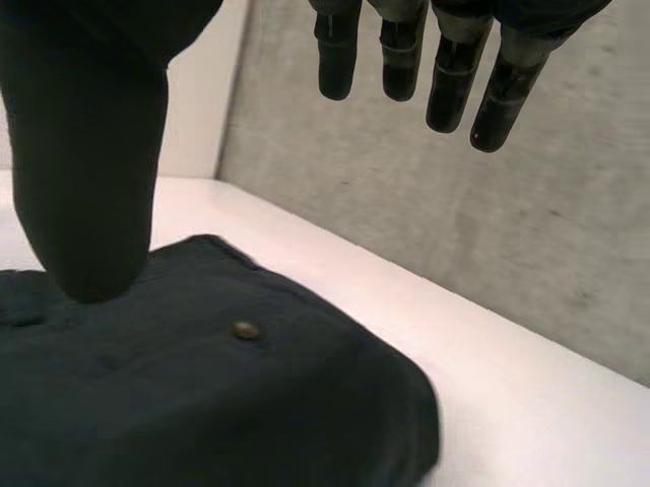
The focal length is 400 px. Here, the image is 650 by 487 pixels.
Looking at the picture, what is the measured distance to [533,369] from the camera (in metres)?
0.468

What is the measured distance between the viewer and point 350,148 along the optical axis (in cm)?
74.7

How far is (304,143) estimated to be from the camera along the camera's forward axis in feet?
2.665

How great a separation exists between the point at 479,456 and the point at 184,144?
31.12 inches

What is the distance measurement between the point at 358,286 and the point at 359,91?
36.7 cm

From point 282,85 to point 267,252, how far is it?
1.302 ft

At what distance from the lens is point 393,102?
27.10 inches

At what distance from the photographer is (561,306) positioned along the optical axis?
1.825 ft

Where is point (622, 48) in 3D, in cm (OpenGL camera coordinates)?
(37.4, 23.9, -49.4)

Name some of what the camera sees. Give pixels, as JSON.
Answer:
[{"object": "fabric", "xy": [203, 405]}, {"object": "small button", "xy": [244, 330]}]

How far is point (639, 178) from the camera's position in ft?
1.619

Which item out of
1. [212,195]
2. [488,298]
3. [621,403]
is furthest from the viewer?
[212,195]

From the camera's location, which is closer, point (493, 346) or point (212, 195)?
point (493, 346)

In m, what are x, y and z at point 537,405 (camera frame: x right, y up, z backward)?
(0.218, -0.167, -0.400)

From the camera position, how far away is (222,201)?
0.811 meters

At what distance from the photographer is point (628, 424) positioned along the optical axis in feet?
1.363

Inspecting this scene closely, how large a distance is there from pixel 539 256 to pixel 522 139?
169 mm

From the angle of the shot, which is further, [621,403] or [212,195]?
[212,195]
